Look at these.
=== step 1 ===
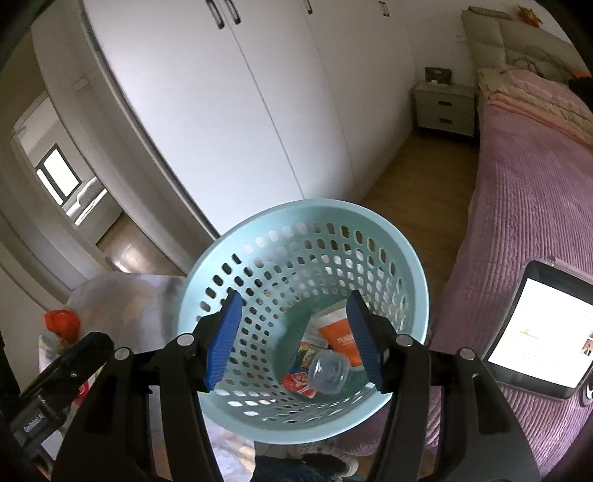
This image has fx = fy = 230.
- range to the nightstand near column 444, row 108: 119.6 cm
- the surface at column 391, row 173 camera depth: 135.0 cm
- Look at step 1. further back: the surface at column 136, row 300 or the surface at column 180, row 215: the surface at column 180, row 215
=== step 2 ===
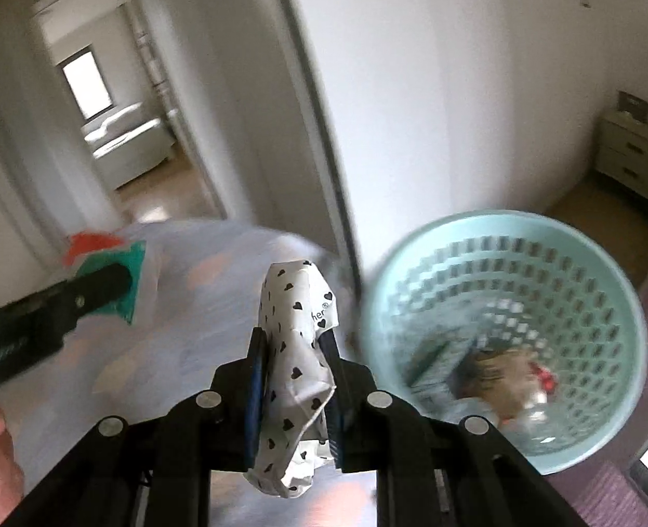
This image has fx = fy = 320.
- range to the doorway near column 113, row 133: 341.1 cm
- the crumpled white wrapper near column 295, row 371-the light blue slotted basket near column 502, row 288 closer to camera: the crumpled white wrapper
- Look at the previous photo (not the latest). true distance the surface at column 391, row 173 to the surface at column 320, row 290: 125.4 cm
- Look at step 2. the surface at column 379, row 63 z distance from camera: 52.1 cm
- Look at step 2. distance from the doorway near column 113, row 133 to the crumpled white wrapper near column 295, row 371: 473.0 cm
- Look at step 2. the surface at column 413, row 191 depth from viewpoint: 74.0 cm
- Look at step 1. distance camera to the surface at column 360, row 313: 9.7 cm
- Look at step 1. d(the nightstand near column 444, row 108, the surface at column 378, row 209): 102.5 cm
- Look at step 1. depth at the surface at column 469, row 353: 6.1 cm
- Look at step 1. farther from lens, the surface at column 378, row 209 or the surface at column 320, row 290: the surface at column 378, row 209
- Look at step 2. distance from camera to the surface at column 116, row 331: 28.3 cm
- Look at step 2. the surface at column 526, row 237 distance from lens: 30.4 cm
